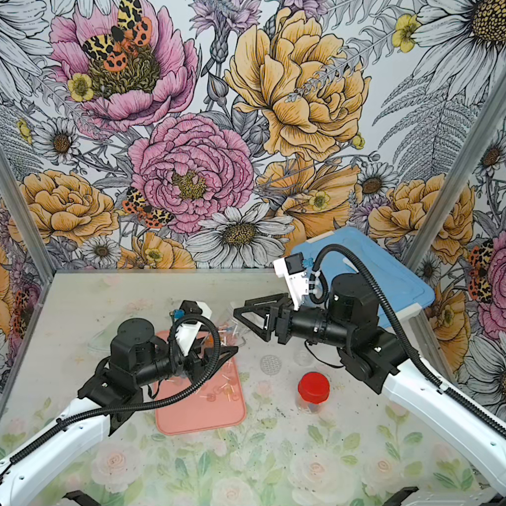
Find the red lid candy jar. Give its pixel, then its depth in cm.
(313, 388), 87.4 cm
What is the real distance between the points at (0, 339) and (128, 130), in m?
0.640
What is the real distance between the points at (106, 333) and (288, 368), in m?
0.526
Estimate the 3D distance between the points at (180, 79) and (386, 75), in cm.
46.0
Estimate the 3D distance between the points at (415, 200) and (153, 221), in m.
0.766
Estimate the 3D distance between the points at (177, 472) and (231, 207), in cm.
72.6
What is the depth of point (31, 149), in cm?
95.7
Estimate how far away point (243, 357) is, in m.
1.029
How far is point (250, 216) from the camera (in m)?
1.130
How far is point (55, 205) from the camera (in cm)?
108.9
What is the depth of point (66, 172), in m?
1.015
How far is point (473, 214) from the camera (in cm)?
96.9
